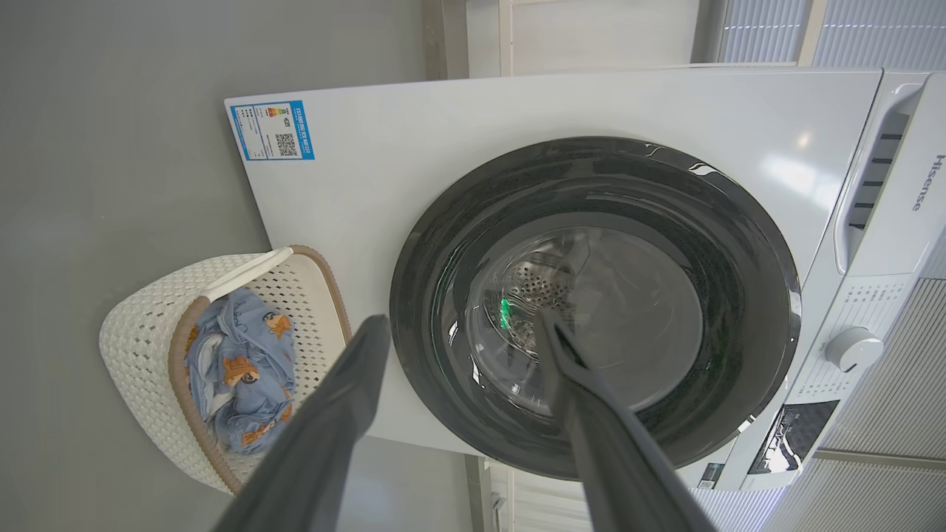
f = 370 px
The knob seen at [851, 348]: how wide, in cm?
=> 4.8 centimetres.
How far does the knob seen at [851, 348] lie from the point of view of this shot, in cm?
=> 37.1 centimetres.
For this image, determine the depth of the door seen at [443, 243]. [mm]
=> 398 millimetres.
